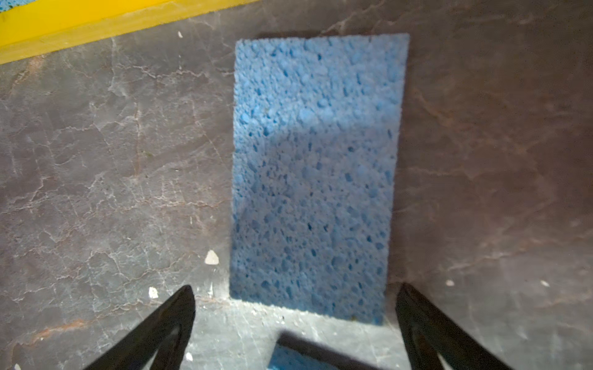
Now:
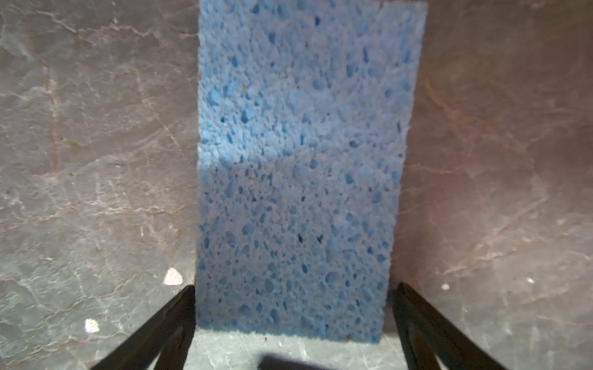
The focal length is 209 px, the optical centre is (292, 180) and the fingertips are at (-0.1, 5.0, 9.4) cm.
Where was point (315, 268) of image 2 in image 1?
[322, 252]
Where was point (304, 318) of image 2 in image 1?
[314, 296]
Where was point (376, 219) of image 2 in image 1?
[373, 212]
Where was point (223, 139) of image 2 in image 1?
[251, 148]
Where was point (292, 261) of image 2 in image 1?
[303, 246]
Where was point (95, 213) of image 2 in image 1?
[160, 205]
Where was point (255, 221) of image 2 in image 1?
[274, 212]
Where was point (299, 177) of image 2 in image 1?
[308, 176]
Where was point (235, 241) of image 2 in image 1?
[259, 227]
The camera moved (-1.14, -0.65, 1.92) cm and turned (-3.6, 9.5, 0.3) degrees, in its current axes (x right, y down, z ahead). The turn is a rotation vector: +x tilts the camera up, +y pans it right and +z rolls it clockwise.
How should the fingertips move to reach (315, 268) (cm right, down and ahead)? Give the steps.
Match in image 1: (322, 252)
Lens distortion: small
Without the rotation = (322, 252) rotated by (3.6, -9.5, -0.3) degrees = (287, 237)
Disparity in y = 237 - 268 = -31 px
Pixels from centre = 237 - 180 = 57 px
Depth = (focal length * move down - pixels from centre * move ahead) / disparity = (209 * (-0.65) - 57 * 1.92) / (-31) = (-135.85 - 109.44) / (-31) = -245.29 / (-31) = 7.9 cm
Right of the camera ≈ 0.9 cm
Down from the camera ≈ 3.1 cm
Offset = (right, down, depth) - fingertips = (0.9, 3.1, 7.9) - (-0.1, 5.0, 9.4) = (1.0, -1.9, -1.5) cm
Would the fingertips close on that exact spot? no
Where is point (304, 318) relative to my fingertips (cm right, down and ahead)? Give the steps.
Match in image 1: (314, 296)
Lens distortion: small
Without the rotation = (314, 296) rotated by (3.6, -9.5, -0.3) degrees = (280, 279)
Disparity in y = 279 - 318 = -39 px
Pixels from centre = 279 - 180 = 99 px
Depth = (focal length * move down - pixels from centre * move ahead) / disparity = (209 * (-0.65) - 99 * 1.92) / (-39) = (-135.85 - 190.08) / (-39) = -325.93 / (-39) = 8.4 cm
Right of the camera ≈ 0.5 cm
Down from the camera ≈ 5.2 cm
Offset = (right, down, depth) - fingertips = (0.5, 5.2, 8.4) - (-0.1, 5.0, 9.4) = (0.6, 0.2, -1.0) cm
Would the fingertips close on that exact spot? yes
